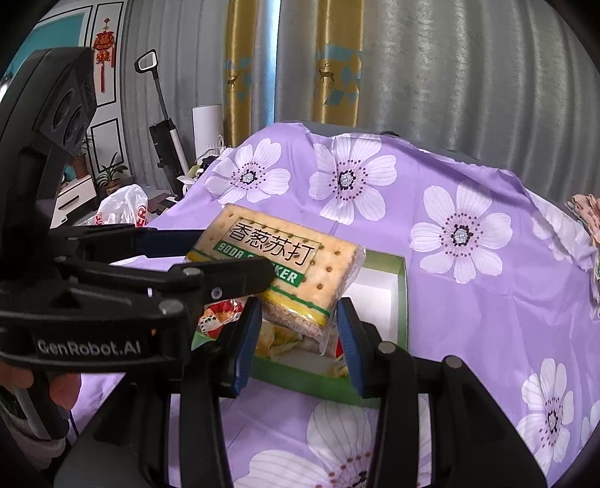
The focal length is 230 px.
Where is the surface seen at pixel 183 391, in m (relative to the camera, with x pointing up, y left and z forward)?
(-0.043, 0.035, 0.051)

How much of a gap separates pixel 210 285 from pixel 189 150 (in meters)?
1.578

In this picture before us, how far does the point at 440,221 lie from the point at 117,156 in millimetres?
2587

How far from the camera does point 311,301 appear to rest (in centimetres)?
11.2

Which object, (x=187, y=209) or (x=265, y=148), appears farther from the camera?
(x=265, y=148)

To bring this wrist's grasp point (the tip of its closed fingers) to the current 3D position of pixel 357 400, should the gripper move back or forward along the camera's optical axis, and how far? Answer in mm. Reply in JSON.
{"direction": "forward", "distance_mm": 61}

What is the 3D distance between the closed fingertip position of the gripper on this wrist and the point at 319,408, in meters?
0.158

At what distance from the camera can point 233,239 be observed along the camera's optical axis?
14.3cm

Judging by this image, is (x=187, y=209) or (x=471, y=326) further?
(x=187, y=209)

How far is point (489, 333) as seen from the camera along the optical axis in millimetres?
254

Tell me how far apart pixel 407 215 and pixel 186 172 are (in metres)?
1.315

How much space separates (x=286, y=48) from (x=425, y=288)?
105.9 centimetres

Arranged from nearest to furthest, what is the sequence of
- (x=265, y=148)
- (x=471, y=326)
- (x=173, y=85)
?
1. (x=471, y=326)
2. (x=265, y=148)
3. (x=173, y=85)

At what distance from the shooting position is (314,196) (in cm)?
58.6

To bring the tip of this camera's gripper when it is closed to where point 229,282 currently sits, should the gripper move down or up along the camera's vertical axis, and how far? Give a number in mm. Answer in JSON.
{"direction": "up", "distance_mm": 21}

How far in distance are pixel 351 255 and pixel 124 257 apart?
13.7 centimetres

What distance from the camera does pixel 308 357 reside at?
0.256 meters

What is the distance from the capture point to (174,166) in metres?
1.200

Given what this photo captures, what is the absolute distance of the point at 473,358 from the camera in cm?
22.7

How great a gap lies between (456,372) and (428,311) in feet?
0.973

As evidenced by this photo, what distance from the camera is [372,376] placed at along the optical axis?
66mm

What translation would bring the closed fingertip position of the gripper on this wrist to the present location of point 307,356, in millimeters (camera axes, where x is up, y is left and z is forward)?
(-99, -6, 127)

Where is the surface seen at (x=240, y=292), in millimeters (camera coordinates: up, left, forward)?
(-21, 27, 97)

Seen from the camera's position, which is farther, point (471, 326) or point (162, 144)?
point (162, 144)

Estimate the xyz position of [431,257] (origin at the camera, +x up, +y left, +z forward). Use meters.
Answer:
(-0.026, -0.268, 0.422)

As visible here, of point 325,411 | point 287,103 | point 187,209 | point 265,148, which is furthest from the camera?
point 287,103

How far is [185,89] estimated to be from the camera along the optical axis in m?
1.089
